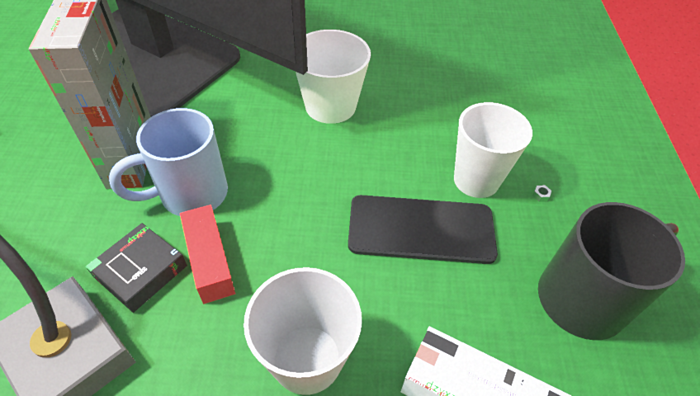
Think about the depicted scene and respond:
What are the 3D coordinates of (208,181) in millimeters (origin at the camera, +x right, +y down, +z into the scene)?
(-139, -17, 490)

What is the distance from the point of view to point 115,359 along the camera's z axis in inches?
15.56

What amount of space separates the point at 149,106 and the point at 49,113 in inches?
4.85

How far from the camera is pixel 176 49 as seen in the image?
26.59 inches

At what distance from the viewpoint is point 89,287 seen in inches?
18.20

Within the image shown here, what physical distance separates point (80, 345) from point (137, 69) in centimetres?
38.4

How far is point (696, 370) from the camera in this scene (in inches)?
16.97

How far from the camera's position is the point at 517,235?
51.4 cm

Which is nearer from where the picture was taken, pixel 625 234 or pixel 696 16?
pixel 625 234

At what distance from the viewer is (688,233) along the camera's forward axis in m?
0.522

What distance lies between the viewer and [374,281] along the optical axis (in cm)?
47.5

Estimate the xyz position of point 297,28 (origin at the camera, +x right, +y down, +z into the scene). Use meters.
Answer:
(-0.050, -0.162, 0.476)

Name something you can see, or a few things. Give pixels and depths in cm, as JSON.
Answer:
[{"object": "cup", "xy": [491, 133], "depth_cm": 53.9}, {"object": "phone", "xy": [422, 229], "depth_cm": 50.5}, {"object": "box", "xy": [137, 266], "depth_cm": 45.3}, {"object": "mug", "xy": [622, 256], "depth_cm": 45.8}]

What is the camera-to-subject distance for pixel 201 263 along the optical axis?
1.468 feet

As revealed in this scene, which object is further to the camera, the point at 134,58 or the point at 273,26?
the point at 134,58

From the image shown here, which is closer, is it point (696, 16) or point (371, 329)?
point (371, 329)

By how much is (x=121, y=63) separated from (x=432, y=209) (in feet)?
1.135

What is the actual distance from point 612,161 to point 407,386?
377 millimetres
